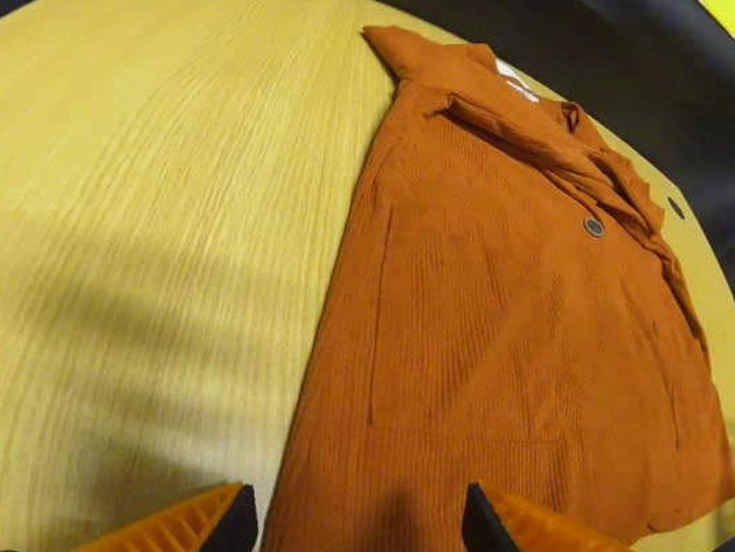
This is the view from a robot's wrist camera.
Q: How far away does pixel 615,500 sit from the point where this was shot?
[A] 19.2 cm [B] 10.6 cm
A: A
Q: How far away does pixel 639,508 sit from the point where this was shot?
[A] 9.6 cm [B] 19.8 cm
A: B
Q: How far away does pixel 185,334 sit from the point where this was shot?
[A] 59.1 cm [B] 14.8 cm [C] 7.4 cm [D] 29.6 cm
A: B
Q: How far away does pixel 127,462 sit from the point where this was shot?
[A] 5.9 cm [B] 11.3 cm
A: B
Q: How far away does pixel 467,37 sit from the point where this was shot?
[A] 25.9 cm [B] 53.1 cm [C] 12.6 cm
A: B
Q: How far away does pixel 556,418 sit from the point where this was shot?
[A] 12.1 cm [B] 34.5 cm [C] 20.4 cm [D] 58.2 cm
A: C
